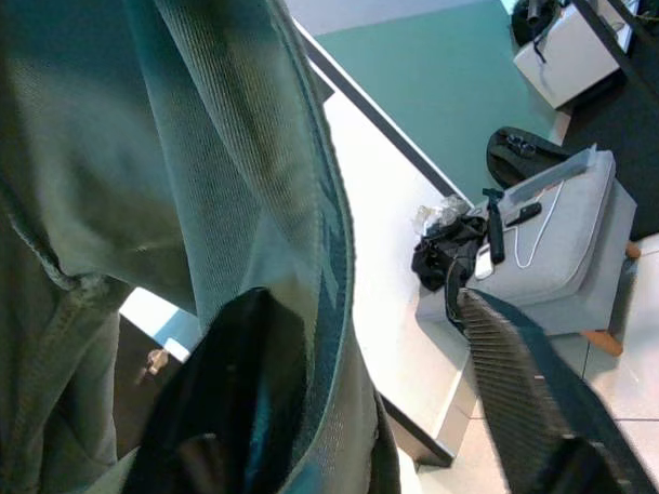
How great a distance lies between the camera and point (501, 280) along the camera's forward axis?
1.042 m

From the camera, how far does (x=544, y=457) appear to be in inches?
2.93

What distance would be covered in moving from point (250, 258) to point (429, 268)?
1.066 m

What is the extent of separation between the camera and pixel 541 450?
0.075 m

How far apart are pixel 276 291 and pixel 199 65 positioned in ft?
0.177

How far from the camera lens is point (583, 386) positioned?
8.2 centimetres

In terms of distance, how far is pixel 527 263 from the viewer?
1016 millimetres

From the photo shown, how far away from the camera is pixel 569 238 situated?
0.994m

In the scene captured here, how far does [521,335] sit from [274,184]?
0.195ft

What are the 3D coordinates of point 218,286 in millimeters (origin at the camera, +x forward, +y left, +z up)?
(127, 32, -11)

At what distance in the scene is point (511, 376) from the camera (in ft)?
0.279

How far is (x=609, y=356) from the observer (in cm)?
105.1

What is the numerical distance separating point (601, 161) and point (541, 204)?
0.173m

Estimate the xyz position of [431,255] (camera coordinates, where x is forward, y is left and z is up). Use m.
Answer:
(1.137, -0.262, -0.020)

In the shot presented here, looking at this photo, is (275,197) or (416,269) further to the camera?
(416,269)

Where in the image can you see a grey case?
(565, 228)

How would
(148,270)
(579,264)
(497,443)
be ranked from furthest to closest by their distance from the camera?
1. (579,264)
2. (148,270)
3. (497,443)

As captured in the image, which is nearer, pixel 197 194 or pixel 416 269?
pixel 197 194
